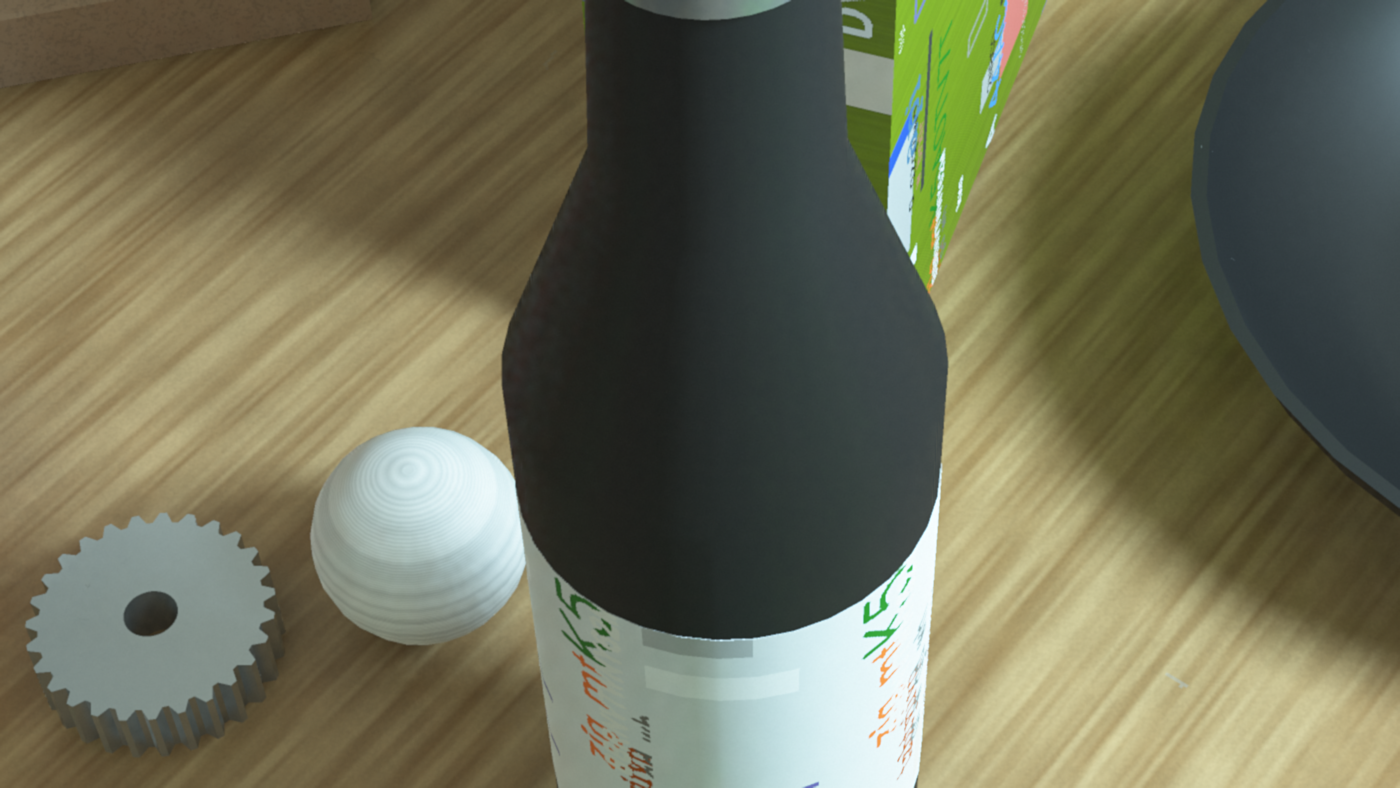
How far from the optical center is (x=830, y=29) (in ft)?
0.972

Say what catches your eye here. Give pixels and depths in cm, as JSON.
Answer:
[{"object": "gear", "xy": [167, 668], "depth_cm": 47.3}]

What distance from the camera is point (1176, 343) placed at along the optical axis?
530mm

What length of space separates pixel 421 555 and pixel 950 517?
0.349ft

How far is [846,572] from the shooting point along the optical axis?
0.347 metres

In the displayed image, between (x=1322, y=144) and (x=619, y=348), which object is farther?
(x=1322, y=144)

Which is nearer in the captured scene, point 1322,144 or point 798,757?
point 798,757

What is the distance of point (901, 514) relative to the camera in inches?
13.70

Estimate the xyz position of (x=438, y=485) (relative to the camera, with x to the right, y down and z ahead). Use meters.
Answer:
(-0.046, 0.016, 0.464)

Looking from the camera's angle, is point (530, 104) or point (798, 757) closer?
point (798, 757)

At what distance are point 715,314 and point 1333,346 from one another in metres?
0.231

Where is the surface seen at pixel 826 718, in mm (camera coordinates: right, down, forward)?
(18, 46, 373)

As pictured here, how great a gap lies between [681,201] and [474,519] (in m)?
0.169

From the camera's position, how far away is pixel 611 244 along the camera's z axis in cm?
31.7

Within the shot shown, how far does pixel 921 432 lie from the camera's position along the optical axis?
34.1cm

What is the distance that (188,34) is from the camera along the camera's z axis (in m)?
0.584

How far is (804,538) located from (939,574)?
0.538ft

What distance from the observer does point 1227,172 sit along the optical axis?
1.689ft
